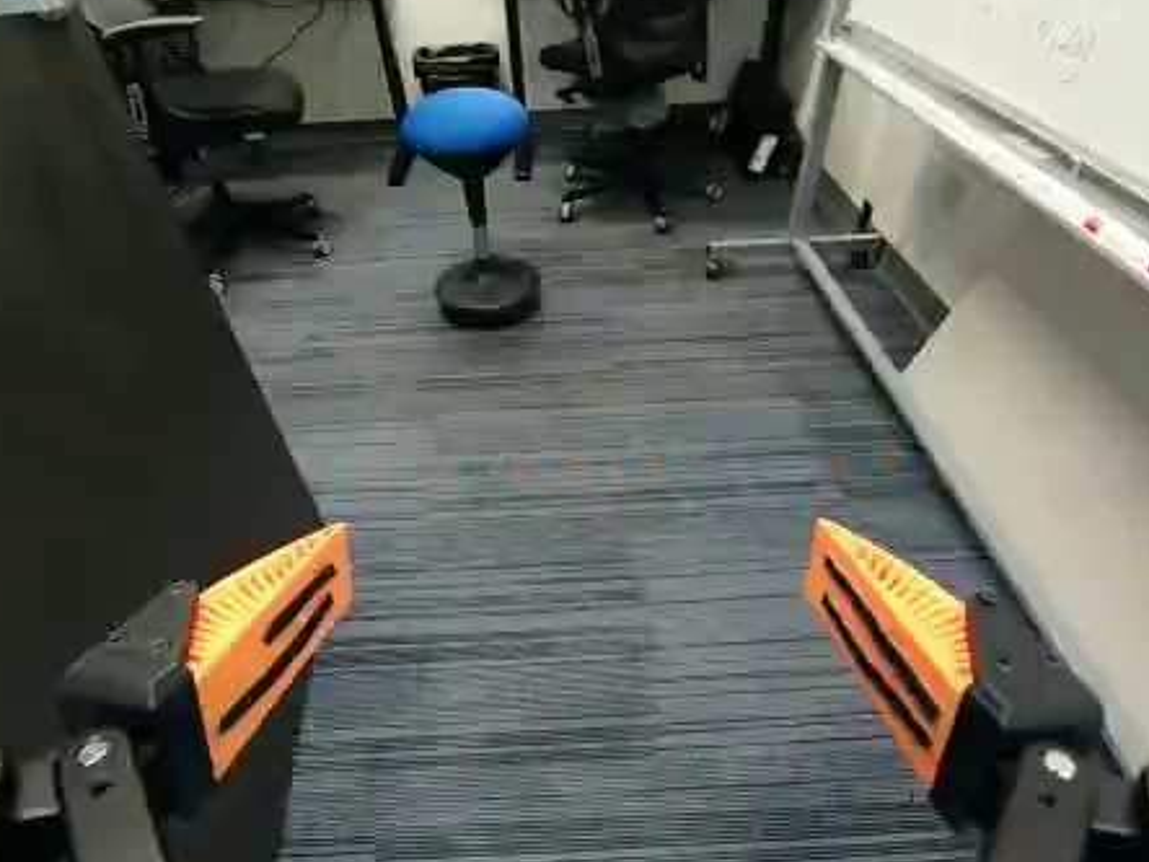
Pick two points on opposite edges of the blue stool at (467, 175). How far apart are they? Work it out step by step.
Physical span ≈ 62.4 cm
Endpoints: (461, 88), (480, 328)
Span in the image = √((480 - 461)² + (328 - 88)²) = 241 px
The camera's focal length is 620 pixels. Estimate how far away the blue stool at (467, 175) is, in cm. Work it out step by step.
Distance from the camera = focal length · physical span / span in the image = 620 · 62.4 / 241 = 160.5 cm
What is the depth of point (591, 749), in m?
0.98
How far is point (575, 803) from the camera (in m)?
0.93
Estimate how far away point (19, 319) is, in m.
0.49
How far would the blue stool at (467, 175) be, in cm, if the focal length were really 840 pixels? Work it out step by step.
Distance from the camera = focal length · physical span / span in the image = 840 · 62.4 / 241 = 217.5 cm
